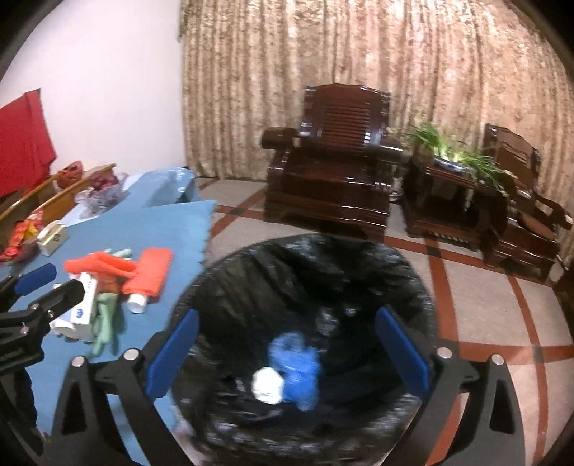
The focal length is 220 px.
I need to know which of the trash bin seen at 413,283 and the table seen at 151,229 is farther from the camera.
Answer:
the table
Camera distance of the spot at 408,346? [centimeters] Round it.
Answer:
approximately 7cm
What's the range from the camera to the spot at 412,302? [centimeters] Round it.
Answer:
approximately 25cm
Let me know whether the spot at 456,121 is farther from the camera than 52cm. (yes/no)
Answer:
yes
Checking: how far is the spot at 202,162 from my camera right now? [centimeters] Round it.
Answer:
approximately 243cm
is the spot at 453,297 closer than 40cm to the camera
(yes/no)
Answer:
no
